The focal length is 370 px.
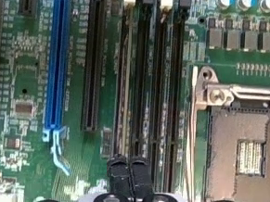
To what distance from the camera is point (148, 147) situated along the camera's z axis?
21.7cm

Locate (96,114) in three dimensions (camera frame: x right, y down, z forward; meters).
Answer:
(-0.023, 0.008, 0.213)

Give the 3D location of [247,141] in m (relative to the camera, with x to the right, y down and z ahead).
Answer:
(0.065, 0.023, 0.223)

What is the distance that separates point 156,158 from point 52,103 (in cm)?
6.8

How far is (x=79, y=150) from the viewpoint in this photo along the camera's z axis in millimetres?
217

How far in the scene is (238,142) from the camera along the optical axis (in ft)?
0.73

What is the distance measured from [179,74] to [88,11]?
65 millimetres

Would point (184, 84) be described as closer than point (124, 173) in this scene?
No

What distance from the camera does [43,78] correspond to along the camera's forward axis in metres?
0.21

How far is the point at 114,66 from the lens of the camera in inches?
8.50

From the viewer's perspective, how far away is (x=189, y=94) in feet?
0.72

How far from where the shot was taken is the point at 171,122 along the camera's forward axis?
0.22m

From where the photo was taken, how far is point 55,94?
0.21 meters

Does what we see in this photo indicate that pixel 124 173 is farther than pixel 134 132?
No

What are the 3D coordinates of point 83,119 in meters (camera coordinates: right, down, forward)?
(-0.030, 0.010, 0.210)

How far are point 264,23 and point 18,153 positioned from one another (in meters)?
0.17

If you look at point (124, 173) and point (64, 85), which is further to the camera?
point (64, 85)

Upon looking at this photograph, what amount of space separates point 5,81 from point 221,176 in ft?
0.45

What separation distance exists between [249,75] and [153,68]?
5.8cm

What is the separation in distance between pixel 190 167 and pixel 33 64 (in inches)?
4.35

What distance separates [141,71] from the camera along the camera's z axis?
21.5 cm
